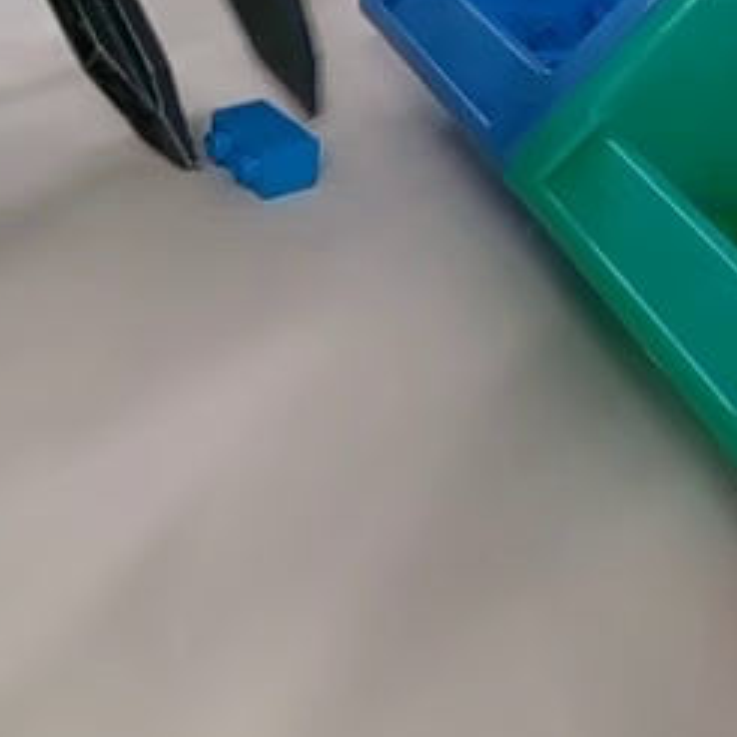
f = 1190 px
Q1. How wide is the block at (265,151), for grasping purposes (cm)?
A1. Around 2.6 cm, I'd say.

